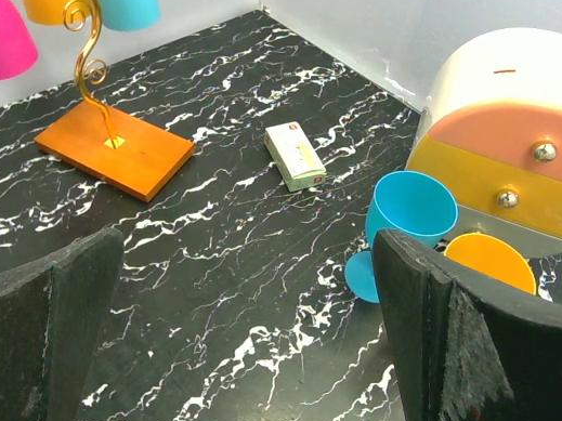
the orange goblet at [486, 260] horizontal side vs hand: right
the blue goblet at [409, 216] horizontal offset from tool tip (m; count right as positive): +0.169
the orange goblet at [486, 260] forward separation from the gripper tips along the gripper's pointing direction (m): 0.125
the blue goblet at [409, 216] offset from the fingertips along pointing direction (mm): 195
